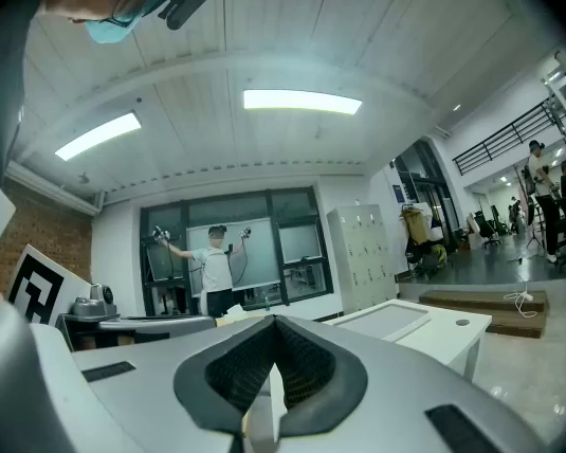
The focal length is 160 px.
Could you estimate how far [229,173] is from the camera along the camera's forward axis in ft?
8.909

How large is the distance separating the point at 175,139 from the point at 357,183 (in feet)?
11.114

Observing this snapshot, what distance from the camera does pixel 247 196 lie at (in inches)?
122.69

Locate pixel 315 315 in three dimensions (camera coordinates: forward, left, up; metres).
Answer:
(2.462, -0.571, -1.518)

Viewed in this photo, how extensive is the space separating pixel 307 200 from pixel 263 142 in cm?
151.5

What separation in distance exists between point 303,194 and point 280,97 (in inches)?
86.54

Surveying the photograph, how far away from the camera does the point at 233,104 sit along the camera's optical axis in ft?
5.006

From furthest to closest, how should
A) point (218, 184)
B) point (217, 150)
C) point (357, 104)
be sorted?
point (218, 184) → point (217, 150) → point (357, 104)

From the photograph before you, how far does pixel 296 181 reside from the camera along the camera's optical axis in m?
3.093

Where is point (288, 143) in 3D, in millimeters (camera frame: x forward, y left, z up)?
(2388, -87, 1306)

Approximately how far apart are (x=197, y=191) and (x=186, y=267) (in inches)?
54.53

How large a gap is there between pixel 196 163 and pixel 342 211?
8.165 ft

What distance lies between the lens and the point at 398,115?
1906 millimetres

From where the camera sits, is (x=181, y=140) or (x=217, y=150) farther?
(x=217, y=150)

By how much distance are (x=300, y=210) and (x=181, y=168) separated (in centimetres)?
233.9

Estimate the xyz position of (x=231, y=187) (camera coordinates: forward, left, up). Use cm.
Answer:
(285.0, 95.1, 72.3)

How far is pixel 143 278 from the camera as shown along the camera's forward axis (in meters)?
2.285

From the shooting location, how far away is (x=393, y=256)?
296.8 centimetres

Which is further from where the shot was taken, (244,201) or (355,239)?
(244,201)

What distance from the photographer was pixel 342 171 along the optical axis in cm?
316.7

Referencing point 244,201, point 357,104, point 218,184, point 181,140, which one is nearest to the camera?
point 357,104

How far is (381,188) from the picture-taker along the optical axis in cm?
338.7

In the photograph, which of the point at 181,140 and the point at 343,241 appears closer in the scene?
the point at 181,140
